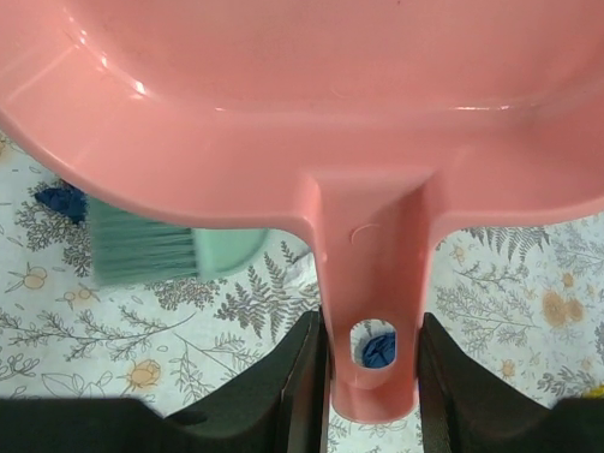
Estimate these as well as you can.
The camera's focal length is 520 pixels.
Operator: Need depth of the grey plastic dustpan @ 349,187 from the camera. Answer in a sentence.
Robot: I can't spot any grey plastic dustpan.
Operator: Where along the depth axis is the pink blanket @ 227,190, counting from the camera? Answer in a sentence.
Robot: I can't see the pink blanket here.
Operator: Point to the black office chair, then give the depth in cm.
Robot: I can't find the black office chair in this picture.
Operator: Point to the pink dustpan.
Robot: 374,77
